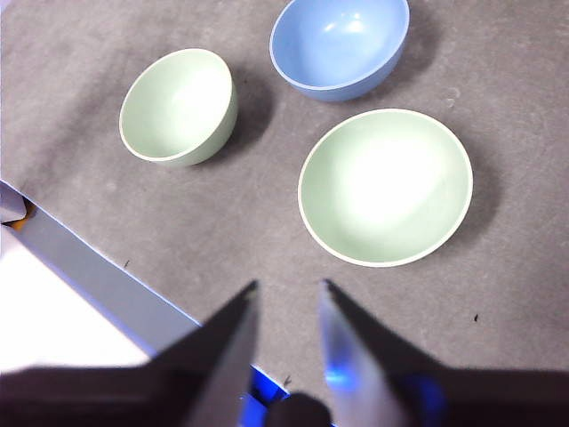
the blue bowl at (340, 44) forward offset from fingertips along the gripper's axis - 36.4 centimeters.
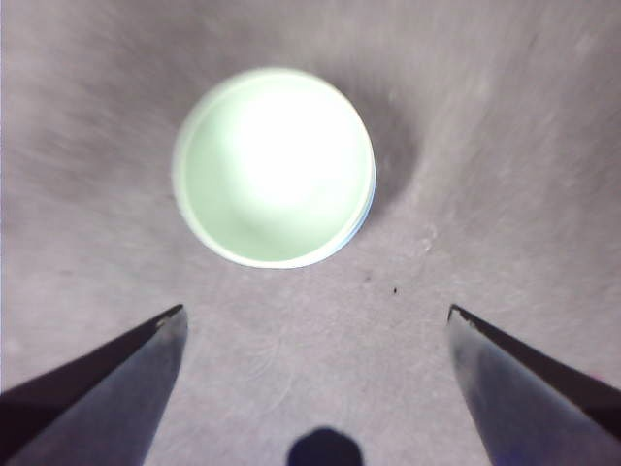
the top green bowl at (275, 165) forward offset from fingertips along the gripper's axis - 23.5 centimeters.
